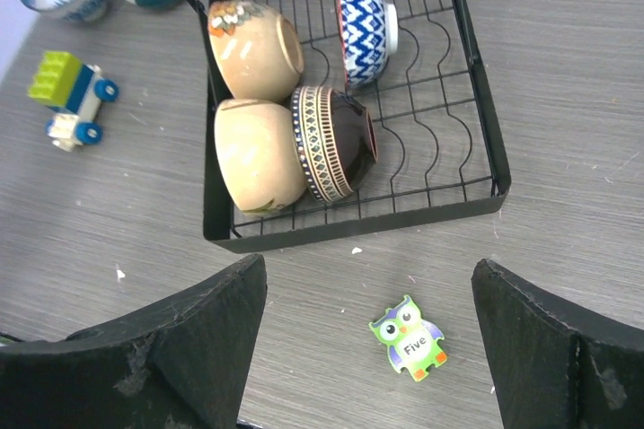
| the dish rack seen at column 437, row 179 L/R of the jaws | Right |
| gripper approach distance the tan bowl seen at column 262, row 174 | 163 mm |
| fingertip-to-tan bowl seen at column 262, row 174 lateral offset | Left by 94 mm |
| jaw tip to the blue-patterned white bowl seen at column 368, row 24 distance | 291 mm |
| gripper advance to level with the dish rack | 213 mm |
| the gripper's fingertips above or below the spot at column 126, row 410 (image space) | Above |
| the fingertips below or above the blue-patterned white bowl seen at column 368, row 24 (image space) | Below |
